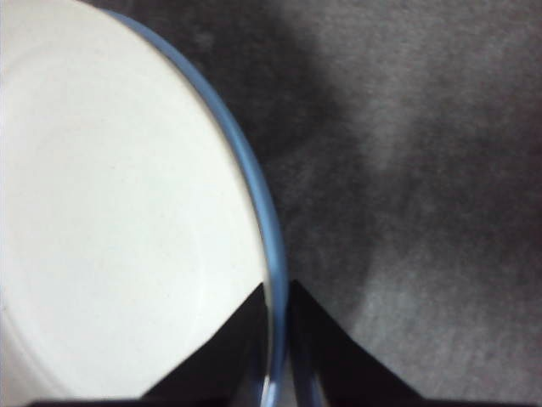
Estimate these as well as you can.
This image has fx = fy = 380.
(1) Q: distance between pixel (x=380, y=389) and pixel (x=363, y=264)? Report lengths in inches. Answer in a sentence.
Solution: Measured point to point, pixel (x=380, y=389) and pixel (x=363, y=264) are 2.8 inches apart.
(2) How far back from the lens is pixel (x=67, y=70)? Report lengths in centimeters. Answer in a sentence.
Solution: From the viewpoint of this photo, pixel (x=67, y=70) is 16.1 centimeters away.
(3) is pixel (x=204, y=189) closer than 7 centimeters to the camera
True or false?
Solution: False
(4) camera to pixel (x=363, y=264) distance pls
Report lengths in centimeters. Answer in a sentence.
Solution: The z-distance from the camera to pixel (x=363, y=264) is 13.8 centimeters.
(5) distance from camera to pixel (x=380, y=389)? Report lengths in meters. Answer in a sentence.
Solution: Pixel (x=380, y=389) sits 0.068 meters from the camera.
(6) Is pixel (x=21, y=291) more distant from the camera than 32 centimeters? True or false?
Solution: False
